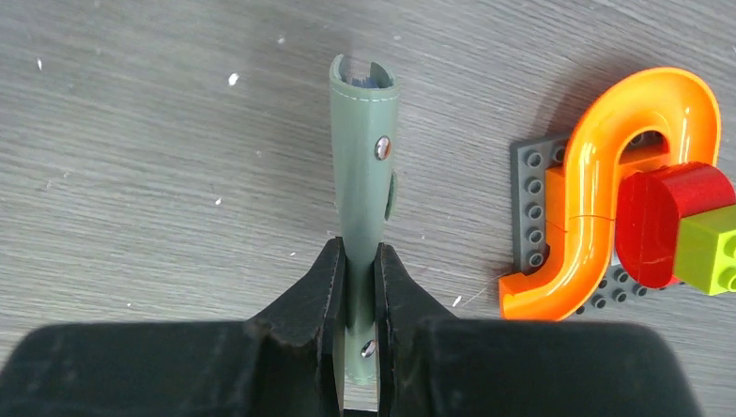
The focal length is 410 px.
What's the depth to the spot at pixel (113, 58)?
17.9 cm.
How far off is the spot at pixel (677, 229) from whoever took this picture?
19.0 cm.
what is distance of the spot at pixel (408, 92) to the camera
21.1 cm.
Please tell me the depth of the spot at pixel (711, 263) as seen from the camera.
17.7 cm.
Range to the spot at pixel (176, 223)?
21.1 cm.
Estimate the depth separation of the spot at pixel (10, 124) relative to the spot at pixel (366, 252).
5.8 cm.
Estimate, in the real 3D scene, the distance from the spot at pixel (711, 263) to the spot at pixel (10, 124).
31.8 cm.
